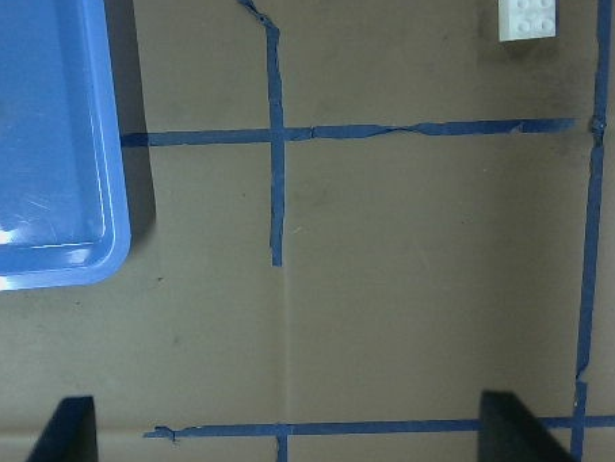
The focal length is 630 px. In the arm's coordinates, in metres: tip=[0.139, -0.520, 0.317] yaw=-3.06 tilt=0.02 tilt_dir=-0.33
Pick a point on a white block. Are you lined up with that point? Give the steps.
White block: pixel (527, 14)
Spot straight below the gripper: (262, 212)
Error right in the picture ≈ 0.184 m
Error up in the picture ≈ 0.140 m
Picture right, in the arm's axes = (cos(yaw), sin(yaw)) = (cos(-3.06), sin(-3.06)) = (-0.997, -0.082)
Picture up, in the arm's axes = (-sin(yaw), cos(yaw)) = (0.082, -0.997)
Move = error right × picture right + error up × picture up = 0.184 × (-0.997, -0.082) + 0.140 × (0.082, -0.997) = (-0.172, -0.155) m
New position = tip + move = (0.139, -0.520) + (-0.172, -0.155) = (-0.033, -0.675) m
Length of the move = √((-0.172)² + (-0.155)²) = 0.232 m
Lined up (within 0.02 m)? 0.232 ≥ 0.02, so no
